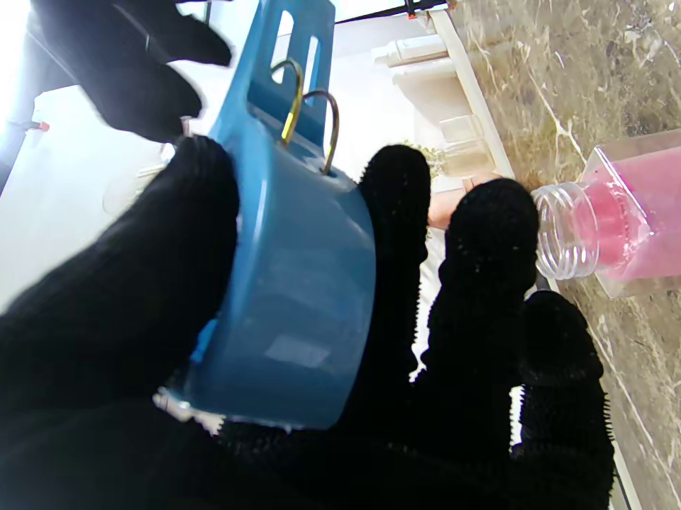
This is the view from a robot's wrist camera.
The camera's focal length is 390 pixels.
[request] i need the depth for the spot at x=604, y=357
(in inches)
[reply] About 16.9 in
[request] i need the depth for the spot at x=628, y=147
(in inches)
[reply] About 7.4 in
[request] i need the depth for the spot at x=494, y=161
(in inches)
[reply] About 26.5 in
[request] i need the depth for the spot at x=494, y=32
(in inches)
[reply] About 22.1 in
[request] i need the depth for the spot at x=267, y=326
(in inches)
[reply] About 2.9 in
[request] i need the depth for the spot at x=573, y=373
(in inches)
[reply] About 4.1 in
